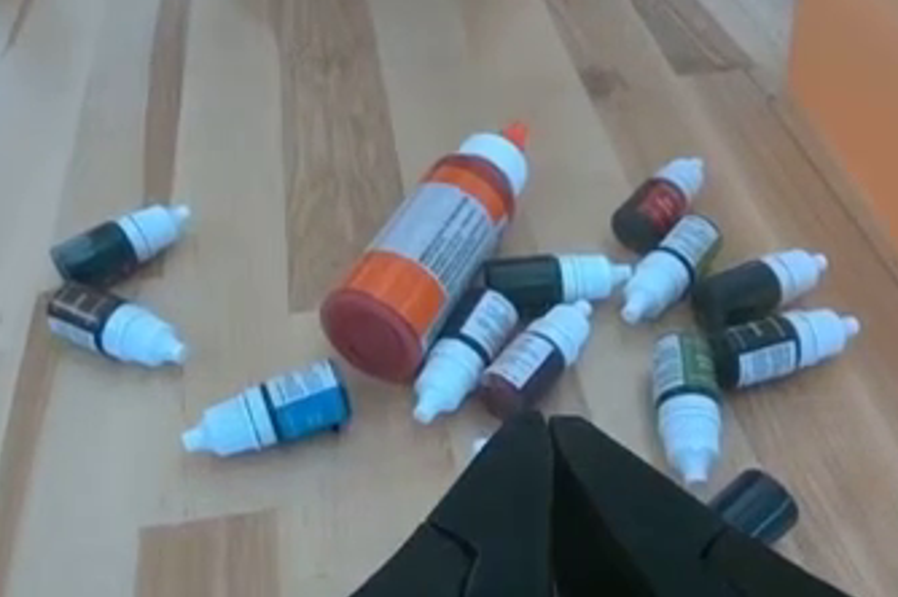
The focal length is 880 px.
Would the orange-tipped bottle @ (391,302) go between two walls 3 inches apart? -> yes
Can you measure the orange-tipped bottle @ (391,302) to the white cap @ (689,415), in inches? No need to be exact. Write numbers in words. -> four inches
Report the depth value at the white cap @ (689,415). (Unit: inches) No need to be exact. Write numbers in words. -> ten inches
